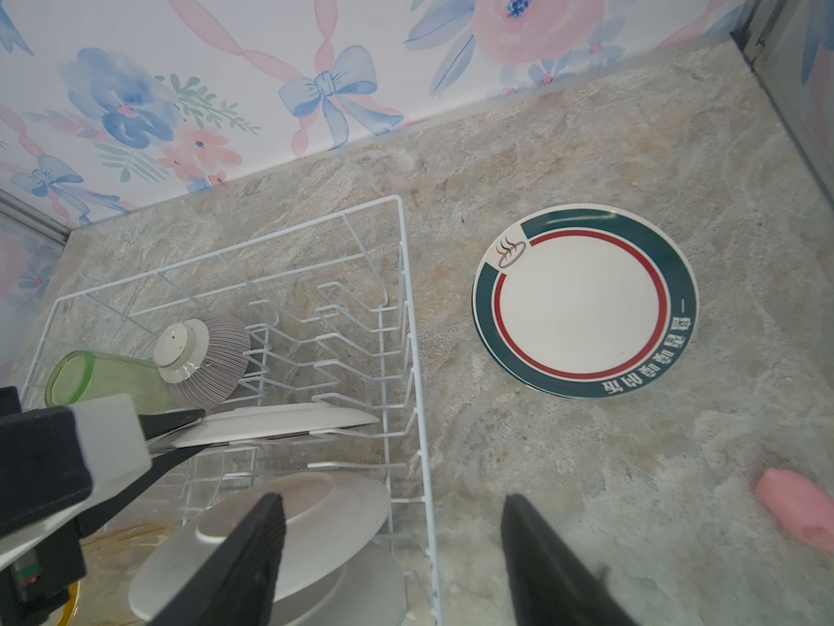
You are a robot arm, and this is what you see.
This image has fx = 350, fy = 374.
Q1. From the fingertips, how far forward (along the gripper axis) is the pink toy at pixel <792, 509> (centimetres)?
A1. 8.3

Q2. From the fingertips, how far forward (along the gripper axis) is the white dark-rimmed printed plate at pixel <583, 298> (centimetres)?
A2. 24.1

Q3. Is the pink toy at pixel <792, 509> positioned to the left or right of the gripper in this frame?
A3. right

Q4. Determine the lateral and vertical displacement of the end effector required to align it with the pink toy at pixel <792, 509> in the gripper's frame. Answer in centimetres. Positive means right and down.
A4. 25.9, 11.9

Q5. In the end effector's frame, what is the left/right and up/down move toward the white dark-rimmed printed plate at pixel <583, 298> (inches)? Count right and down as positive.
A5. 7.4, 2.1

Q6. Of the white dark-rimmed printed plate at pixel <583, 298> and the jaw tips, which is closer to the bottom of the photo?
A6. the jaw tips

